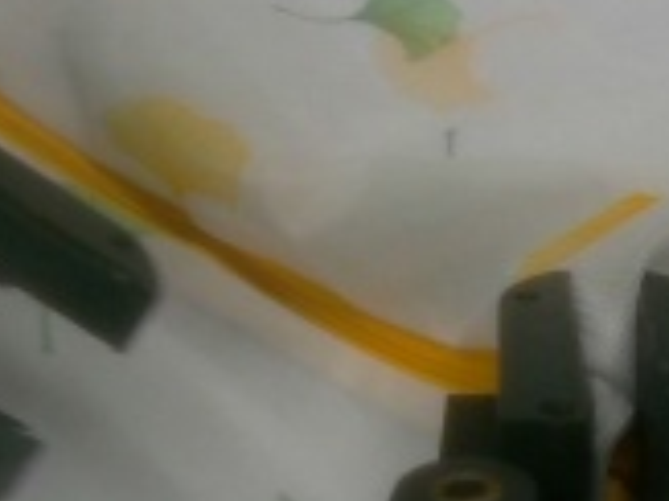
<question>If I'm looking through this camera, how far away is the surface at (630,486)? Reply in plain English.</question>
<answer>8.6 cm.</answer>
<question>Of the surface at (658,425) and the surface at (260,297), is the latter farther from the camera? (Y/N)</question>
<answer>Y.</answer>
<question>Where along the depth axis is the surface at (289,433), counting from the camera? Reply in plain English.</question>
<answer>The depth is 19.6 cm.</answer>
<question>please estimate depth for the surface at (133,375)
Reply in plain English.</question>
<answer>About 21.4 cm.</answer>
<question>Is the surface at (215,207) out past 16 cm from the camera? (Y/N)</question>
<answer>Y.</answer>
